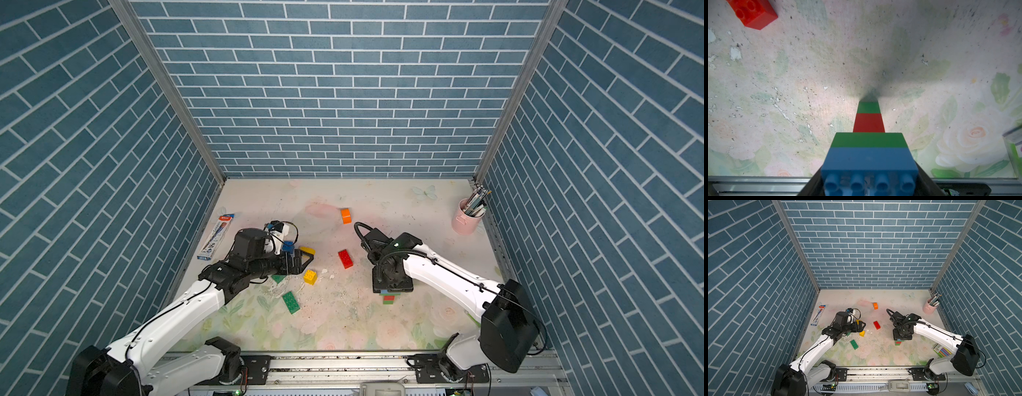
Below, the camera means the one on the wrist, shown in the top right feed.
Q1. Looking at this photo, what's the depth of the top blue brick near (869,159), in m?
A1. 0.070

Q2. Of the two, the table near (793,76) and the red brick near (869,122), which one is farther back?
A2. table

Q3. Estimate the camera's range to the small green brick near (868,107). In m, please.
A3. 0.158

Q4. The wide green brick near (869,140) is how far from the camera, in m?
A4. 0.085

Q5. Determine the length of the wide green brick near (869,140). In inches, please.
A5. 2.1

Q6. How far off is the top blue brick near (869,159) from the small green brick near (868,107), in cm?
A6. 9.2

